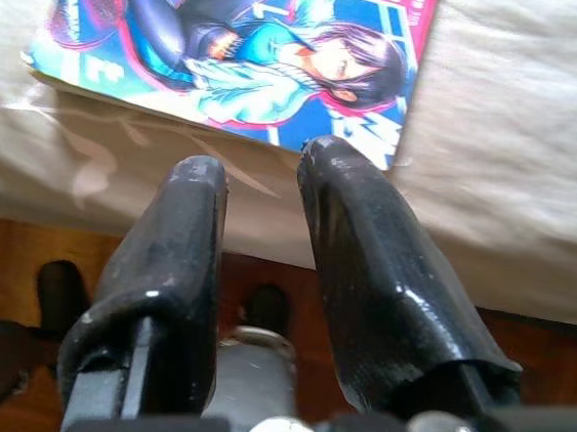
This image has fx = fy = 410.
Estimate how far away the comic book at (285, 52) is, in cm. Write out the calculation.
Physical size ≈ 21.8 cm
Endpoints: (56, 7), (415, 78)
Apparent size = √((415 − 56)² + (78 − 7)²) = 366 px
Depth = focal length × physical size / apparent size = 410 × 21.8 / 366 = 24.4 cm
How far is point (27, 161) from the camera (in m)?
0.271
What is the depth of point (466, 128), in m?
0.238
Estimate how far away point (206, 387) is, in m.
0.074
